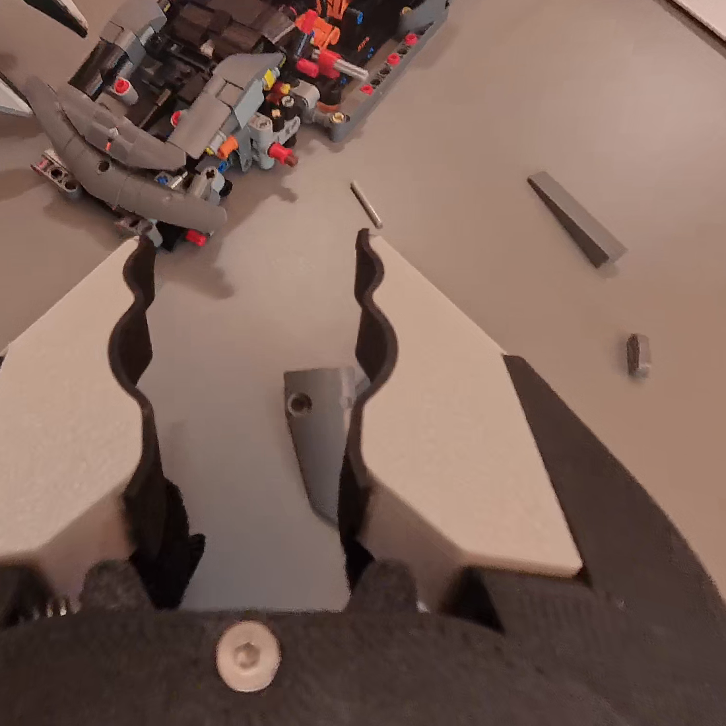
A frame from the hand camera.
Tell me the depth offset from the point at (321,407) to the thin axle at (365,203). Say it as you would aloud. Four centimetres.
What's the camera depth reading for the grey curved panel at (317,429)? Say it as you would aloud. Nineteen centimetres.
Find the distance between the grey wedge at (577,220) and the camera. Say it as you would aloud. Twenty-three centimetres.
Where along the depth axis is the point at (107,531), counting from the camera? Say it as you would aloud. Seven centimetres.
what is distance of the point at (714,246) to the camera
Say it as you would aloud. Twenty-four centimetres.
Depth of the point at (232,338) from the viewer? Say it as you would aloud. Twenty centimetres.
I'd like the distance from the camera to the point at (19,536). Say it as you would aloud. Six centimetres.
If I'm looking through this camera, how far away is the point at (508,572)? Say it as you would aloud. Seven centimetres.
